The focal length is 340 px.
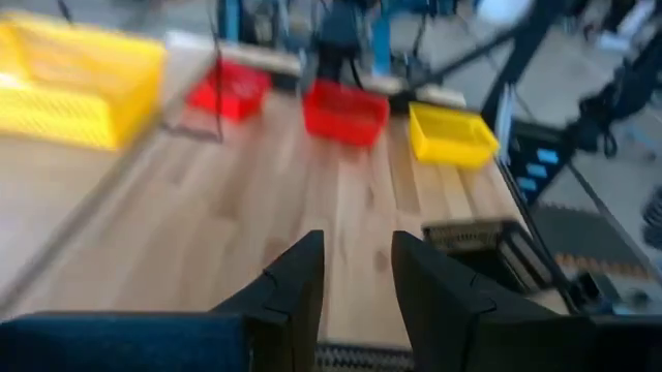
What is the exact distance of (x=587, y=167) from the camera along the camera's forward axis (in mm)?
2541

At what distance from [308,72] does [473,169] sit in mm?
393

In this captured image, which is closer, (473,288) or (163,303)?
(473,288)

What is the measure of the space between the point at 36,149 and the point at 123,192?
0.587 ft

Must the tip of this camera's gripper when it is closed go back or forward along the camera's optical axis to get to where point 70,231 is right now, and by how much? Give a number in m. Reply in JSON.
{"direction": "forward", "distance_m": 0.120}

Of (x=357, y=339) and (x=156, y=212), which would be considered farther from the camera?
(x=156, y=212)

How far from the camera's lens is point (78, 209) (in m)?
0.234

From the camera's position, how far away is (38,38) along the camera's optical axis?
0.308 m

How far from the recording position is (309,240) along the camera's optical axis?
0.317 ft

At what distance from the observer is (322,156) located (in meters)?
0.579

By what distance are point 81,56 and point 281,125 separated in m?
0.336

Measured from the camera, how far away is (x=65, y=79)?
329 millimetres

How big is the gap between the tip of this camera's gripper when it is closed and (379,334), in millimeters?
293

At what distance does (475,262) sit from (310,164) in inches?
11.41

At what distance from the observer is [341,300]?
0.386 meters

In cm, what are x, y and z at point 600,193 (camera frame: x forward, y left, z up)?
(231.3, -186.5, -3.3)

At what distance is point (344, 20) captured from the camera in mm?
642

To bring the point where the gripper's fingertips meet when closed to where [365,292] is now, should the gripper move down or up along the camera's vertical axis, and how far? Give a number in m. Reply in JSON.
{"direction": "down", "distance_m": 0.105}

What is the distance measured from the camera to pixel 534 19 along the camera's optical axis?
1.954 ft

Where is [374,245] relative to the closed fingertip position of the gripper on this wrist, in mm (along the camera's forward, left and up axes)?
(346, -46, -57)

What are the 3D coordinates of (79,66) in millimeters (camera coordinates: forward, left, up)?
(327, 251, 121)

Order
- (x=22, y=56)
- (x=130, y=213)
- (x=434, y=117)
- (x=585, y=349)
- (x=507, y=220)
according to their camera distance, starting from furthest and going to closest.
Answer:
(x=434, y=117)
(x=507, y=220)
(x=130, y=213)
(x=22, y=56)
(x=585, y=349)

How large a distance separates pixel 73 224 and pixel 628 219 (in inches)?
111.82

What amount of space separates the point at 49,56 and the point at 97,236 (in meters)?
0.193

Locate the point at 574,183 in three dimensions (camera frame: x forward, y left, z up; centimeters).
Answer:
(237.5, -172.8, 4.1)

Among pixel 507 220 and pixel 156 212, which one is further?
pixel 507 220

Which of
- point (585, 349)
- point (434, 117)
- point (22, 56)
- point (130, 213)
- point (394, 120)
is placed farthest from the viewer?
point (394, 120)
